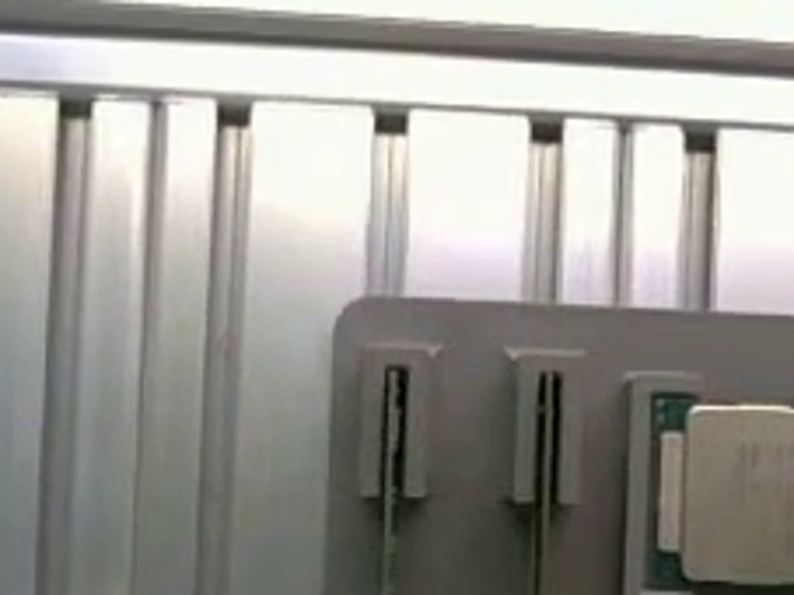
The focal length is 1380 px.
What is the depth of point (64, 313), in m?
0.342
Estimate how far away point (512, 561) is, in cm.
34.2
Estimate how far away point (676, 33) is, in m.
0.354
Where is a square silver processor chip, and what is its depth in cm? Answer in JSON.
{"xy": [764, 477], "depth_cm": 33.4}
